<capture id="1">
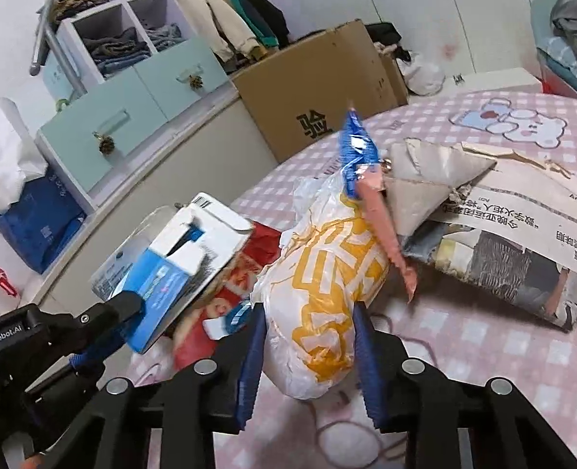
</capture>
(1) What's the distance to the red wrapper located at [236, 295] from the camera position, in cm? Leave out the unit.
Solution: 18.8
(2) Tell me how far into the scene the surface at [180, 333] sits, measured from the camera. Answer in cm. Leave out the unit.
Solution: 17.6
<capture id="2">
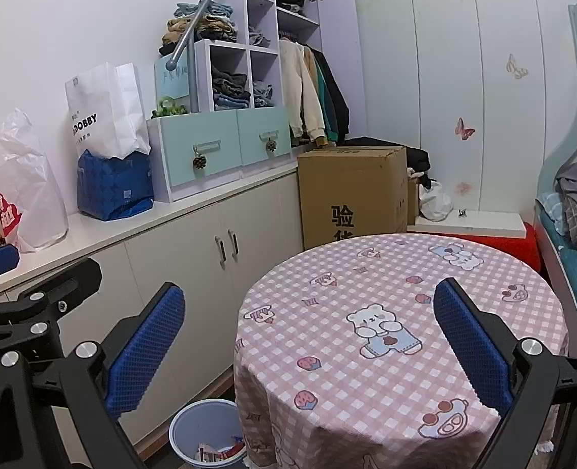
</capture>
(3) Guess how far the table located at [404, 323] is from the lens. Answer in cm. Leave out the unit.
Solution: 44.3
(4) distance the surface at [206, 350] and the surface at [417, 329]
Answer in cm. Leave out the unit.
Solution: 89.6
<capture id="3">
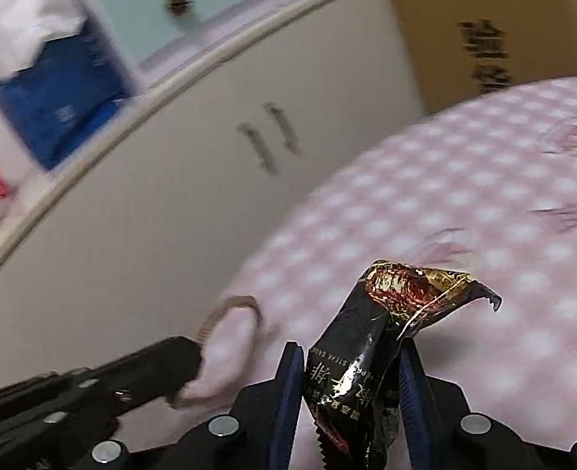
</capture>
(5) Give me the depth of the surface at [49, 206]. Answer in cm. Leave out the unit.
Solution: 52.3
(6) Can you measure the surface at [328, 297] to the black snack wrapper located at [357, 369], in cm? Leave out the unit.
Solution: 10.8
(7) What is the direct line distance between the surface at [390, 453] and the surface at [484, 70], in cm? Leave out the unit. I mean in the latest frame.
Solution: 93.6
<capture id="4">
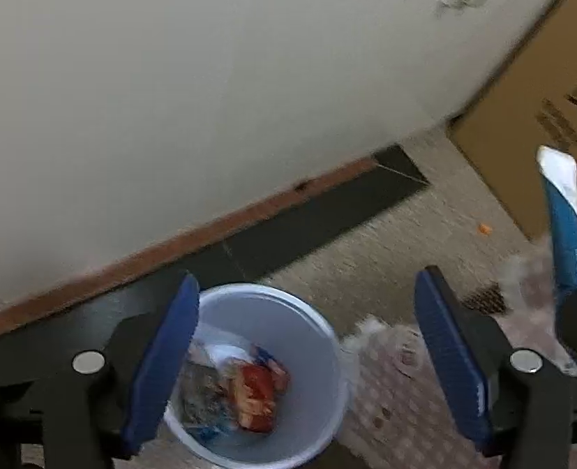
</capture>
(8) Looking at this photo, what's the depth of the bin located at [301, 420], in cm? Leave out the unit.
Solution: 60.3
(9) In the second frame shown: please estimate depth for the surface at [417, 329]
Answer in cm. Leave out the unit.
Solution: 42.6
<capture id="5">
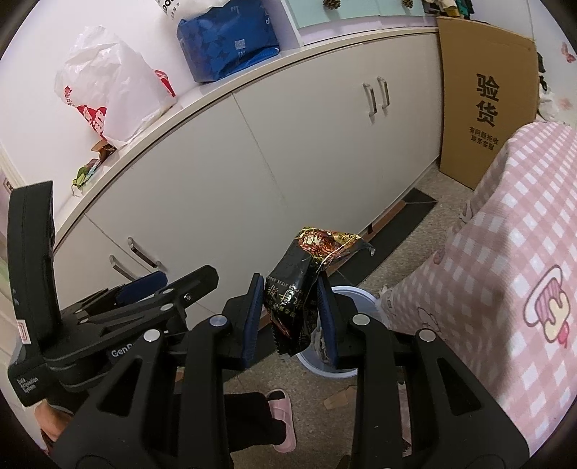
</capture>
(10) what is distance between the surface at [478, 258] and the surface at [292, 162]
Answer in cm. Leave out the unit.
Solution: 45.6
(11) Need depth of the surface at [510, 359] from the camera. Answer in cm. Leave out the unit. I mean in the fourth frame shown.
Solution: 7.7
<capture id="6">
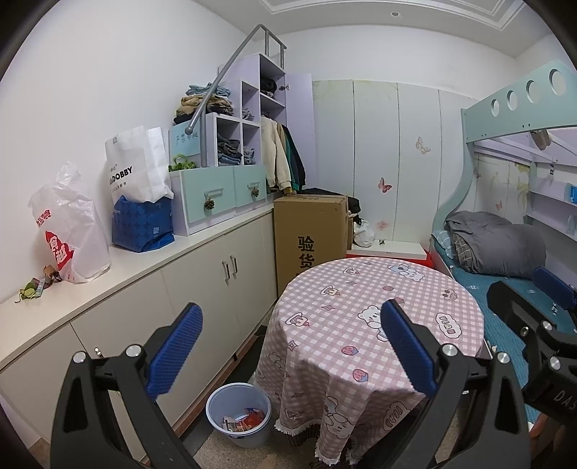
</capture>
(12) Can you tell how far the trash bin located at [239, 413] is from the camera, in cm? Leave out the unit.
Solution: 76.2
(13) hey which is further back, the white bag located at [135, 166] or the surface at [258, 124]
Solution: surface at [258, 124]
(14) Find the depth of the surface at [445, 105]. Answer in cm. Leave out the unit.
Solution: 131.1
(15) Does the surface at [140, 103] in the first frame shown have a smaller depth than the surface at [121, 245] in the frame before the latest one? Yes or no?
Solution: No
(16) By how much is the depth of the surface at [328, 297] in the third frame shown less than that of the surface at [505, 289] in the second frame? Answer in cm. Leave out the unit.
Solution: 24.4
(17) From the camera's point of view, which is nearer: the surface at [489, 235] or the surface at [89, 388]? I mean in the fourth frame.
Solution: surface at [89, 388]
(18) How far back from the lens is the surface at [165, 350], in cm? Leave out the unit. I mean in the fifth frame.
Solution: 6.1
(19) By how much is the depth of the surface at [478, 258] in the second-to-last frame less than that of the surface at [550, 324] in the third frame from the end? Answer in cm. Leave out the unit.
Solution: 15.9
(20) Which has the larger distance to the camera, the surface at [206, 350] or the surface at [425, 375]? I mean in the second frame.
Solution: surface at [206, 350]
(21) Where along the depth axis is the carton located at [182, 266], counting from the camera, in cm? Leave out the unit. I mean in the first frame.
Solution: 18.0
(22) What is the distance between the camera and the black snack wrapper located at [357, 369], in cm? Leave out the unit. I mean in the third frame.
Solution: 10.6
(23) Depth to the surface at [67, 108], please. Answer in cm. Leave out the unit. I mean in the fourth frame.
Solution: 34.7
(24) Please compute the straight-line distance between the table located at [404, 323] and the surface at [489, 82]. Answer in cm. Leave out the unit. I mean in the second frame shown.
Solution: 164.8
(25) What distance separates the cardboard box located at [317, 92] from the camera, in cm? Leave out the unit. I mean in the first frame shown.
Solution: 88.3
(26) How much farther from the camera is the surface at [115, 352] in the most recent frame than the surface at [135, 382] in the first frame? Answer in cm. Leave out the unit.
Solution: 24.0
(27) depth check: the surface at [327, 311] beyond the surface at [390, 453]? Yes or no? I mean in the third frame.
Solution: Yes
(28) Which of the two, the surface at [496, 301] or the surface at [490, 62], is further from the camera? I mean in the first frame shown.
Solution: surface at [490, 62]
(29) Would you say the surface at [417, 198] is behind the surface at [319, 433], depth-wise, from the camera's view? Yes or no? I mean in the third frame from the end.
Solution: Yes
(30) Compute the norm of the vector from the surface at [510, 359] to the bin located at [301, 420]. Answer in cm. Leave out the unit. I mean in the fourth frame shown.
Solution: 58.4
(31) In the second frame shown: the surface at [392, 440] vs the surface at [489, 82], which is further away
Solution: surface at [489, 82]
